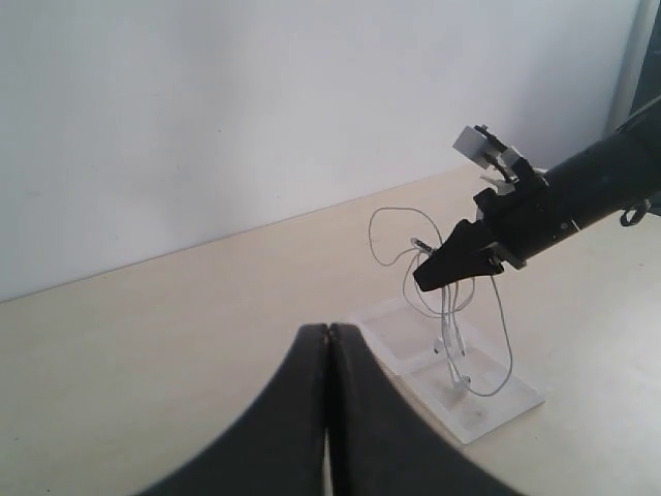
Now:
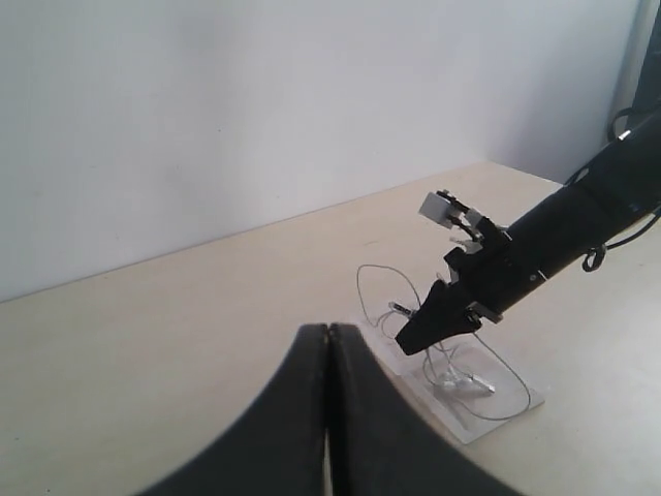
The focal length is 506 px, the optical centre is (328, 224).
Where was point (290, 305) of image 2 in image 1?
[290, 305]
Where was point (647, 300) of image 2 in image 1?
[646, 300]
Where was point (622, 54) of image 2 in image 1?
[621, 53]
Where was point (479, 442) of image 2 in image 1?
[479, 442]
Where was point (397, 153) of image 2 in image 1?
[396, 153]
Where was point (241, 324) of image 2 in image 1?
[241, 325]
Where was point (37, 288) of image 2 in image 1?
[37, 289]
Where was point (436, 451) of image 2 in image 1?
on the gripper
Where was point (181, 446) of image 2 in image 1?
[181, 447]
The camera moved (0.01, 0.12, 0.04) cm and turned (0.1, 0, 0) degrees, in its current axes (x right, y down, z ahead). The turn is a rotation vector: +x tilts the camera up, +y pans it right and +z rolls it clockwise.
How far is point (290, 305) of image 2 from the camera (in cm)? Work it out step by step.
Same point in image 1: (290, 305)
Lens distortion: small
With the camera's turn undone = (290, 305) rotated by (-0.1, 0, 0) degrees = (290, 306)
Disparity in y = 306 - 305 = 1 px, too small to triangulate
Depth by eye: about 61.5 cm
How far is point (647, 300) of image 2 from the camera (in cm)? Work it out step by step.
Same point in image 1: (646, 300)
Lens distortion: small
With the camera's turn undone = (646, 300) rotated by (-0.1, 0, 0) degrees = (646, 301)
Disparity in x = 646 - 647 = -1 px, too small to triangulate
Depth by eye: about 64.2 cm
